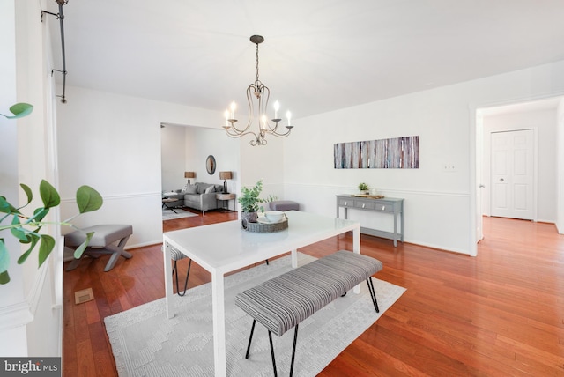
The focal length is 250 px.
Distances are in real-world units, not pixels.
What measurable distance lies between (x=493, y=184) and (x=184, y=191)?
332 inches

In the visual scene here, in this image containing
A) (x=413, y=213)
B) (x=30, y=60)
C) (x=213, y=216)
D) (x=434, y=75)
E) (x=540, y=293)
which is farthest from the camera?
(x=213, y=216)

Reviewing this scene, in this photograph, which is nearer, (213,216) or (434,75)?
(434,75)

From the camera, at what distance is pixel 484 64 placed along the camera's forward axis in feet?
9.25

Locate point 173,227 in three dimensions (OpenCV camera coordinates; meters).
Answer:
(-2.36, 0.85, 5.43)

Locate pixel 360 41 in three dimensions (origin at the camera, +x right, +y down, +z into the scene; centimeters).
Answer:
(72, -133, 228)

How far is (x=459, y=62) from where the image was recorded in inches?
109

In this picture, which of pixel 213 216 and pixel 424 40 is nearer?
pixel 424 40

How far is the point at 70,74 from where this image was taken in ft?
9.77

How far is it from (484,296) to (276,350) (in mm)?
2064

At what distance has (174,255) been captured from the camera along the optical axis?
2.32m

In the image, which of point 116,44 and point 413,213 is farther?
point 413,213

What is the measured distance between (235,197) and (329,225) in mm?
5120

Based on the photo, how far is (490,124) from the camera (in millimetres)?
5891

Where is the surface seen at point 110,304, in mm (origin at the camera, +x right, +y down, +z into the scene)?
(-1583, 1071, 2312)

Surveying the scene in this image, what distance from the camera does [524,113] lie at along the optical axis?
5.38m

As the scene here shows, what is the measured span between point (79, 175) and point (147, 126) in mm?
1175

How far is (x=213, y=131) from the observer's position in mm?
7875

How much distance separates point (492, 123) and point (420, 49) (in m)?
4.95

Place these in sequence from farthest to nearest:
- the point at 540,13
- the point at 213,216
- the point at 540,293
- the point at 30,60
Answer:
1. the point at 213,216
2. the point at 540,293
3. the point at 540,13
4. the point at 30,60

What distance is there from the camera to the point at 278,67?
2.80m

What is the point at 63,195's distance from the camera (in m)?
3.45

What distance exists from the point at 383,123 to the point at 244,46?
2.78 m
